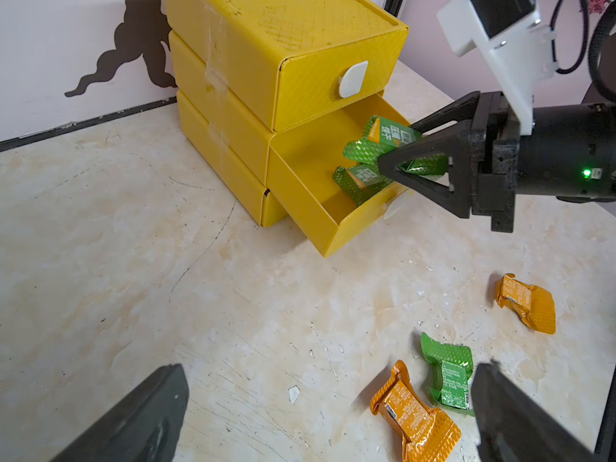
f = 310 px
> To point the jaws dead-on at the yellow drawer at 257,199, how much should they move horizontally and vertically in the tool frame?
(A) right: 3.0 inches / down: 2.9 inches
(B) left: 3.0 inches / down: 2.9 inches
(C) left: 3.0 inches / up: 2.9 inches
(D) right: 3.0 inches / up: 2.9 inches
(B)
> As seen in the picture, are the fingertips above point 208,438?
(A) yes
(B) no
(A)
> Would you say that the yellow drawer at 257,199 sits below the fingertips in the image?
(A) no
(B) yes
(A)
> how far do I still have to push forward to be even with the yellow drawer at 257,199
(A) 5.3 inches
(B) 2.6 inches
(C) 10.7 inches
(C)
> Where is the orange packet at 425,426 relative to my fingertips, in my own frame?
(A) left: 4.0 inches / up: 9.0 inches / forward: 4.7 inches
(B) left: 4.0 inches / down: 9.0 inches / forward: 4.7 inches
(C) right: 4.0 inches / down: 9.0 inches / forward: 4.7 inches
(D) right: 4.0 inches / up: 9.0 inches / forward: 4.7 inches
(C)
